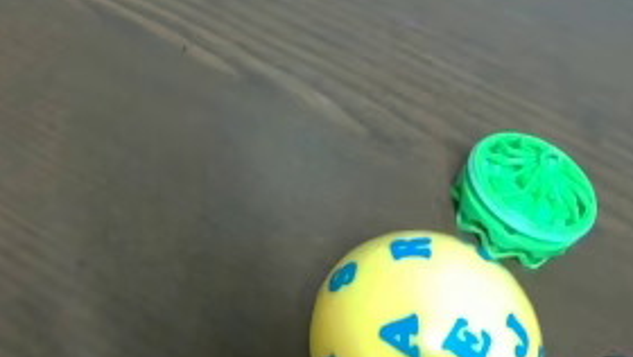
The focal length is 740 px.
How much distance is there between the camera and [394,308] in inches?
7.80

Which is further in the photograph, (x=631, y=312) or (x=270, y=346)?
(x=631, y=312)

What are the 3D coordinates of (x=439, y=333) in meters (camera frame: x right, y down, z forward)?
(0.030, 0.039, 0.194)

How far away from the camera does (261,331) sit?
0.811 ft

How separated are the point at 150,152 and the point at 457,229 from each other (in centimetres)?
12.5

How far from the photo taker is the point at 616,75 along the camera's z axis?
0.404m

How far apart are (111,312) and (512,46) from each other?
25.8 centimetres

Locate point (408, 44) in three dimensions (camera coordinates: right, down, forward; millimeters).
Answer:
(44, -67, 371)

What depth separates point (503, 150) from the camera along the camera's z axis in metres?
0.304

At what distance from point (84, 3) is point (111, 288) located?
14.8cm

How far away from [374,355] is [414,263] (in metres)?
0.027

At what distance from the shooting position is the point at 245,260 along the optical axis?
26.3 cm

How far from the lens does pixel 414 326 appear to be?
0.638 feet

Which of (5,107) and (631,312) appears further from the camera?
(631,312)

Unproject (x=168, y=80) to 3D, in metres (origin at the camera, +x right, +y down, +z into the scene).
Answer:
(-0.064, -0.042, 0.308)

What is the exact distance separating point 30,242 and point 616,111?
28.8 centimetres

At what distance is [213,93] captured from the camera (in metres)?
0.310

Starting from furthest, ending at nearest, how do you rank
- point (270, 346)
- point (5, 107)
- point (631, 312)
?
point (631, 312)
point (5, 107)
point (270, 346)

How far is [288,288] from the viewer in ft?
0.857

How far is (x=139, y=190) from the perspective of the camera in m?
0.267

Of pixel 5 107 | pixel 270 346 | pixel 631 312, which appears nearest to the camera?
pixel 270 346

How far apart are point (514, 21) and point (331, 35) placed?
114mm
